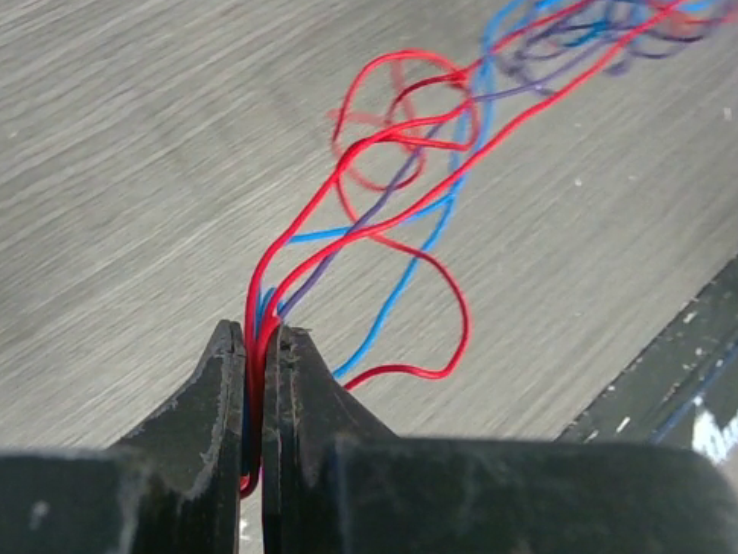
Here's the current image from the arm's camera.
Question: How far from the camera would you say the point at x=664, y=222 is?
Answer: I'd estimate 45.5 cm.

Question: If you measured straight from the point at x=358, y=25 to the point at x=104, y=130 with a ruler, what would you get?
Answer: approx 12.9 cm

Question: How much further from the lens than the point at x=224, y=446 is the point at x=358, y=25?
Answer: Around 22.3 cm, I think.

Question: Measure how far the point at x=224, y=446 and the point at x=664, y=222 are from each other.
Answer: ~43.3 cm

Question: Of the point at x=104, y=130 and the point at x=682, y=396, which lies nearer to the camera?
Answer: The point at x=104, y=130.

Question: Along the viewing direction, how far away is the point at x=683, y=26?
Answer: It's 44.5 cm away.

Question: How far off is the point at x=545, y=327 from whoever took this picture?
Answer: I'd say 39.8 cm.

